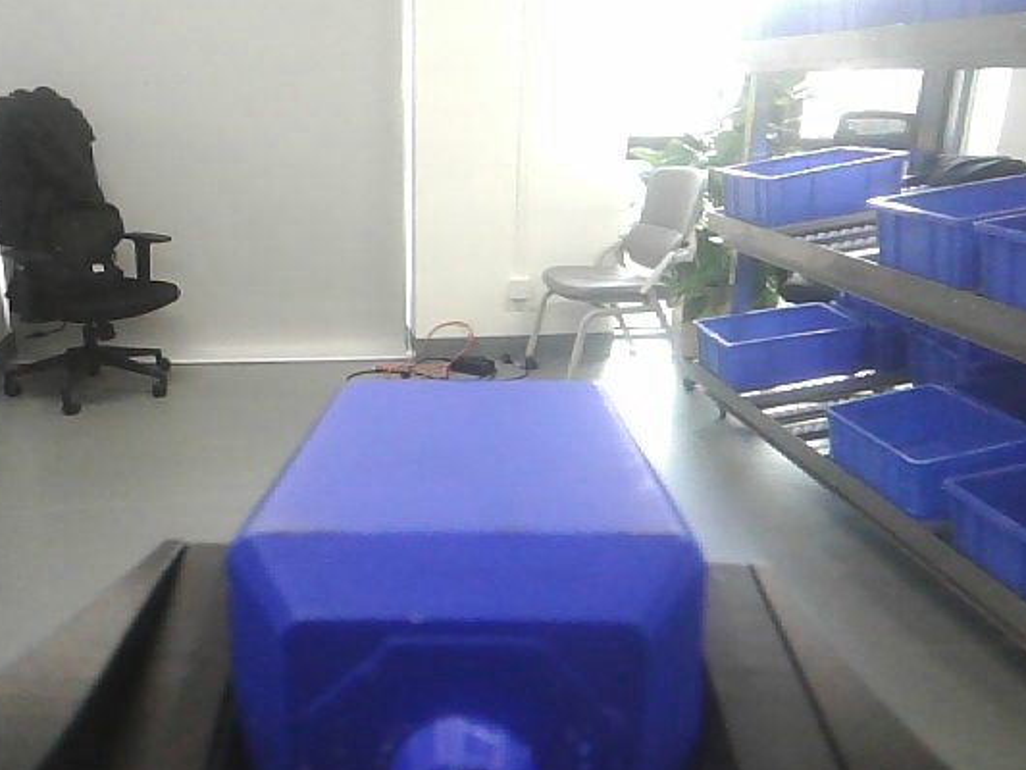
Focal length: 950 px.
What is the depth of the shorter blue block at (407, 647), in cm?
7.9
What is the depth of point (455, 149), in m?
3.543
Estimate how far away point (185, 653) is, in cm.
8.8
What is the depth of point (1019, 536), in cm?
160.4
